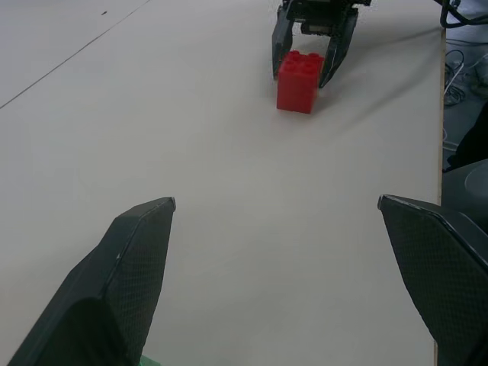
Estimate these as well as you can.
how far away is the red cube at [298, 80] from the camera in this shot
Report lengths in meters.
0.236 meters

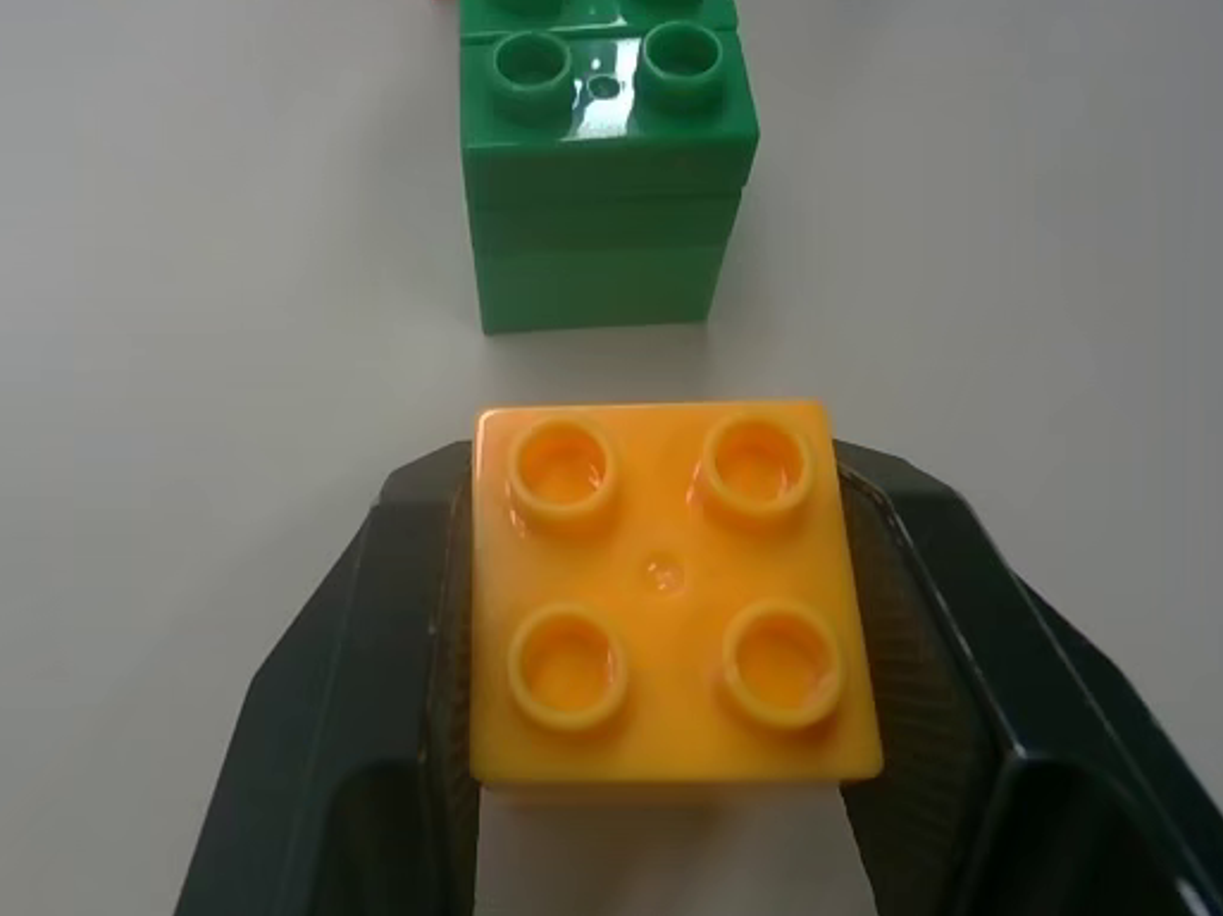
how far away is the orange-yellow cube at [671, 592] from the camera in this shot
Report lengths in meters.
0.079 meters

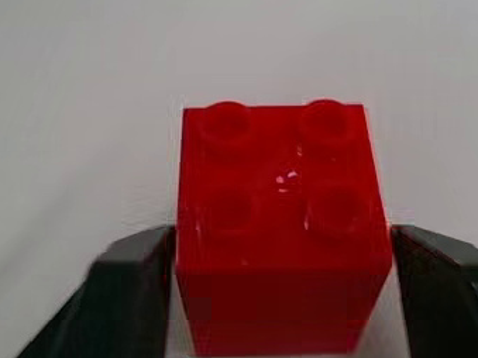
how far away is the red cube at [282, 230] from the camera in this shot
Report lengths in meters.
0.087 meters

